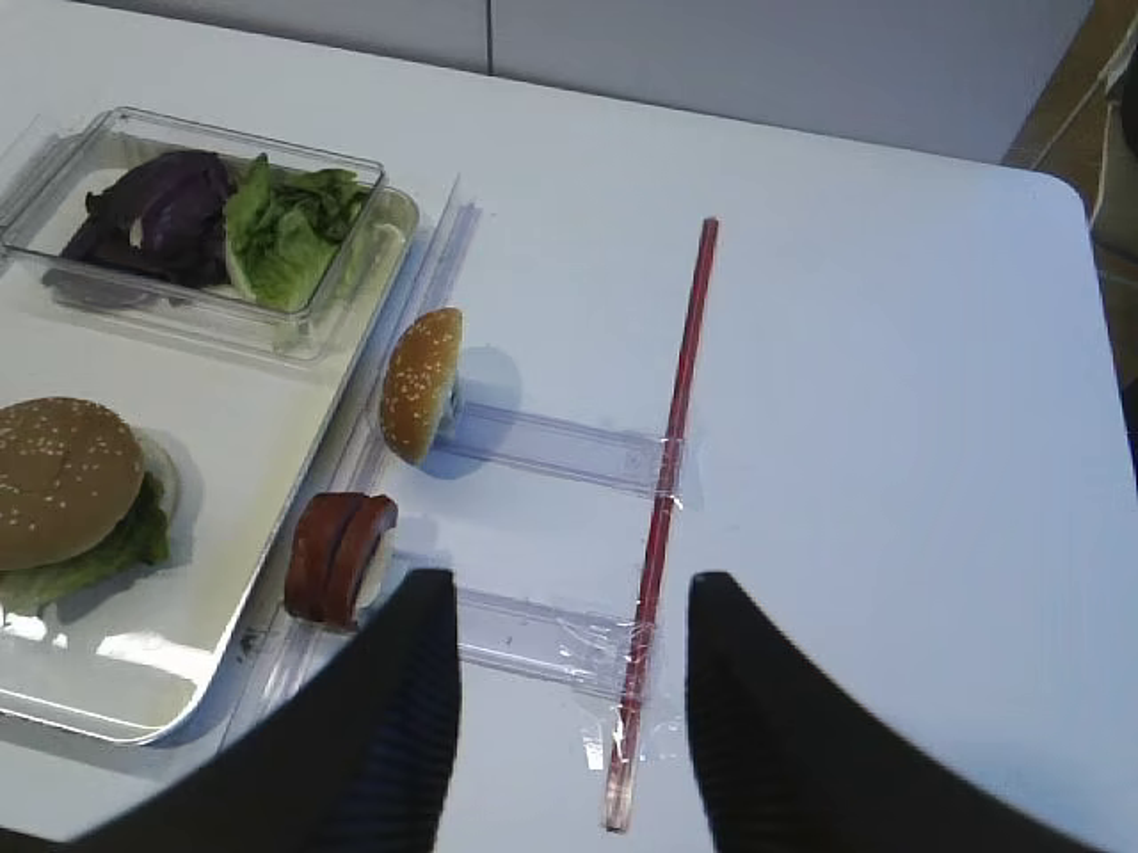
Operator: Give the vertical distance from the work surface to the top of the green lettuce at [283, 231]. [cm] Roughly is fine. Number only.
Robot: 4
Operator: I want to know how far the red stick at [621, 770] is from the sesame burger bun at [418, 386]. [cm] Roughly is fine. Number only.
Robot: 21
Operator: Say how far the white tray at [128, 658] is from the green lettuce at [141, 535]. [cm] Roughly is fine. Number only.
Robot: 6
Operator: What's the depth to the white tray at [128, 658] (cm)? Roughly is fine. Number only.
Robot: 42
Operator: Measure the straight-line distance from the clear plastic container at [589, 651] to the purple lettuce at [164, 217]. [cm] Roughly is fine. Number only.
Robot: 36
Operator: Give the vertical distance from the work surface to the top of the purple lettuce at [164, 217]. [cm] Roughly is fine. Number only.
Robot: 4
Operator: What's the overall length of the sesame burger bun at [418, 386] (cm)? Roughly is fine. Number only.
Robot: 8
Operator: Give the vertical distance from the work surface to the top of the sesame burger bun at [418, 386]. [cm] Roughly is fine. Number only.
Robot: 9
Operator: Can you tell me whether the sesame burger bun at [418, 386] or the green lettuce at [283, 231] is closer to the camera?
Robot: sesame burger bun
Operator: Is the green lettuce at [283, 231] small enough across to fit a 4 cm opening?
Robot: no
